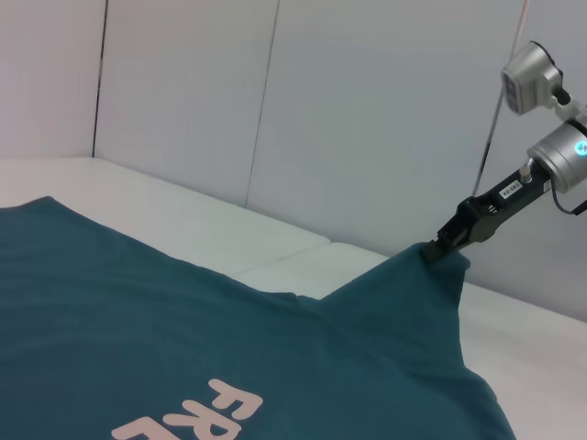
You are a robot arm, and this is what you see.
Input: Where along the depth axis is pixel column 63, row 116, counting from the camera?
Output: 111.1 centimetres
Input: Who's closer to the camera, pixel column 112, row 387 or pixel column 27, row 42?
Output: Pixel column 112, row 387
Input: is pixel column 18, row 346 nearer to camera compared to pixel column 203, row 170
Output: Yes
Input: Tell me whether pixel column 182, row 56 is closer to the camera than pixel column 441, row 424.
Output: No
